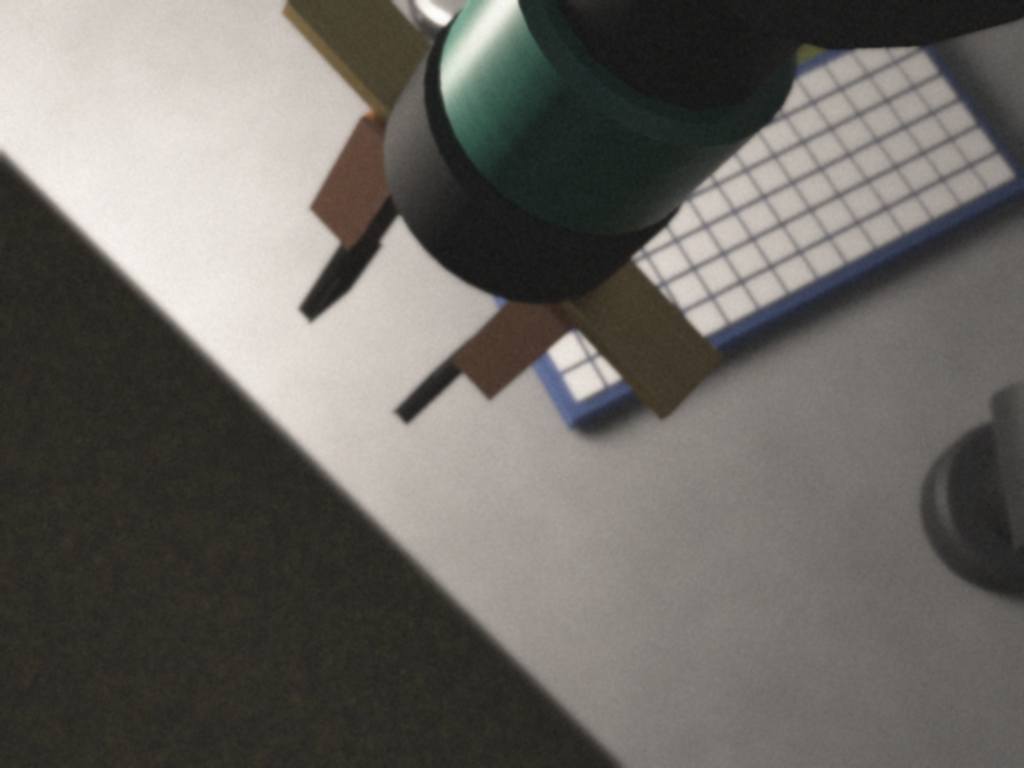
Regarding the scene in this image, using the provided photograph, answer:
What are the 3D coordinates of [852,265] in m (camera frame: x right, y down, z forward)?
(0.188, -0.065, 0.732)

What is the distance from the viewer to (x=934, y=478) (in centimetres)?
68.2

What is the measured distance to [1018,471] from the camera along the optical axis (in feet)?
1.97

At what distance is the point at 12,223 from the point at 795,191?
1289 millimetres

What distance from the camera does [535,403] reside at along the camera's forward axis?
721mm

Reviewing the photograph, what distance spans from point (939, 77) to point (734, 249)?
0.540 ft

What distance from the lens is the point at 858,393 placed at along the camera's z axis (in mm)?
725

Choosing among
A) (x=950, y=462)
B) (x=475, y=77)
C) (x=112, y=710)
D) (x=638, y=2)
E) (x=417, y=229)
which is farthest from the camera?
(x=112, y=710)

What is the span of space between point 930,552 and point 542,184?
1.635ft

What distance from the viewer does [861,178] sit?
74.6 cm

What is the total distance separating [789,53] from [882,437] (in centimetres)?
51.1

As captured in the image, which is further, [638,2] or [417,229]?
[417,229]

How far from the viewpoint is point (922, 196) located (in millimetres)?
743

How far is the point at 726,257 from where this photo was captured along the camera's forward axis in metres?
0.73

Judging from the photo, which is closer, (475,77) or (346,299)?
(475,77)

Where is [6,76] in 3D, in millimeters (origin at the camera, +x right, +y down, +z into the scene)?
(-298, -181, 782)

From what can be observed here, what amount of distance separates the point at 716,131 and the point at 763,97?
0.047 ft

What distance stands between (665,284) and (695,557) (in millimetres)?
149

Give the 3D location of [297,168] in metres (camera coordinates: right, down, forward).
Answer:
(-0.124, -0.124, 0.765)

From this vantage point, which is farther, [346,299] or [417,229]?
[346,299]

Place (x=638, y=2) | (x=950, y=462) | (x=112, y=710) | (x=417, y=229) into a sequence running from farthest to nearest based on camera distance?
1. (x=112, y=710)
2. (x=950, y=462)
3. (x=417, y=229)
4. (x=638, y=2)

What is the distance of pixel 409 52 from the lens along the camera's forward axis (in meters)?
0.32

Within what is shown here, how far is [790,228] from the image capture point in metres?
0.73
